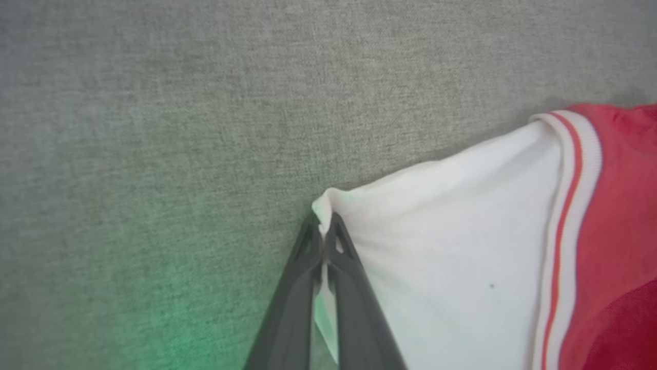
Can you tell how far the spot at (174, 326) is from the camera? About 8.7 cm
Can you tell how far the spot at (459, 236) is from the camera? About 10.6 cm
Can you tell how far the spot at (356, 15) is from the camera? About 10.0 cm
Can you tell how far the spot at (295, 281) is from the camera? About 6.7 cm
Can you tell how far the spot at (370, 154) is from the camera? About 9.9 cm
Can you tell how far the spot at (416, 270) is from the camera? About 10.0 cm
